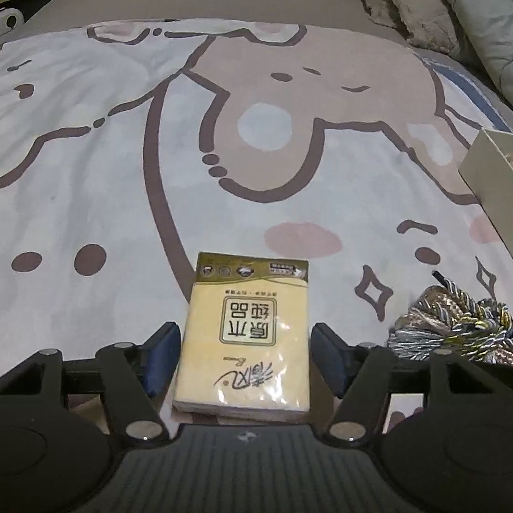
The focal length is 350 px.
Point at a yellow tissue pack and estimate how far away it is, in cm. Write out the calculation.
Position in the image: (245, 345)
Edge pixels: (184, 332), (308, 342)
Apparent size = √((308 - 184)² + (342 - 332)²) = 124 px
True size ≈ 4.9 cm
Distance from the camera = focal length × true size / apparent size = 350 × 4.9 / 124 = 13.8 cm
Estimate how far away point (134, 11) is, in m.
0.459
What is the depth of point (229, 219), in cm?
20.8
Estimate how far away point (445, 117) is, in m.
0.316
